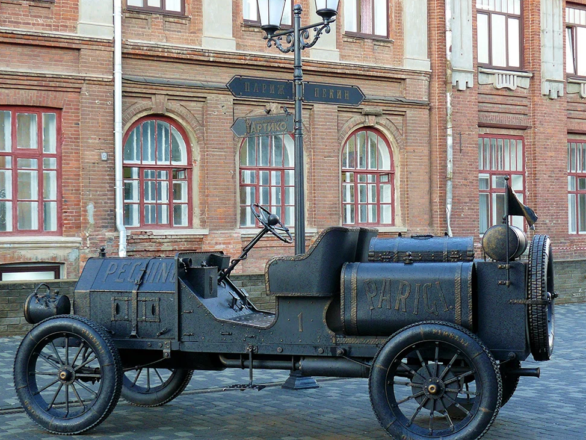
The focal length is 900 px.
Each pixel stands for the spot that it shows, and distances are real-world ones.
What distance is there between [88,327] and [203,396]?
81.5 inches

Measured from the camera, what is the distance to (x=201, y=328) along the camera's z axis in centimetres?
680

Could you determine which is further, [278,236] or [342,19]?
[342,19]

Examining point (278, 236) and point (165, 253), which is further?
point (165, 253)

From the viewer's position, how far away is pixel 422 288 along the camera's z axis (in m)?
6.26

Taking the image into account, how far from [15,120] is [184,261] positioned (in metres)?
9.05

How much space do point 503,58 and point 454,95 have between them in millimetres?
2147

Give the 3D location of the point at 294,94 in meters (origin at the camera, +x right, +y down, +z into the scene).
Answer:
(0.02, -1.35, 9.66)

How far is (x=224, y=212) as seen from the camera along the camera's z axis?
56.2 ft

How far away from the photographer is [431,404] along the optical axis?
20.5 feet

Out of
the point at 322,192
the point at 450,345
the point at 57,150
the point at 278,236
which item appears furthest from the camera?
the point at 322,192

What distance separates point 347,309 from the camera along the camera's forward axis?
641 centimetres

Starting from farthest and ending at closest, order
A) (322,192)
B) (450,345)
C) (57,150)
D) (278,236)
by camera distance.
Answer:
1. (322,192)
2. (57,150)
3. (278,236)
4. (450,345)

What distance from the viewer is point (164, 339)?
6875mm

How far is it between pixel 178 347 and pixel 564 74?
57.2 feet

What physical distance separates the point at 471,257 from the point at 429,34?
1407 cm

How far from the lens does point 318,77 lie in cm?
1815

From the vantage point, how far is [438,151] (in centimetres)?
1973

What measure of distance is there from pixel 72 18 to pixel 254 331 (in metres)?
10.4

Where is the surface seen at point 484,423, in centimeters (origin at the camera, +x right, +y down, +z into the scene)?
(126, 134, 595)

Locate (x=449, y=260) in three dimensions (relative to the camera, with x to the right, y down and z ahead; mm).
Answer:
(1125, 295, 6480)

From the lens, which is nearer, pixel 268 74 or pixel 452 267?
pixel 452 267

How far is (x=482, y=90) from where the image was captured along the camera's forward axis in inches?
810
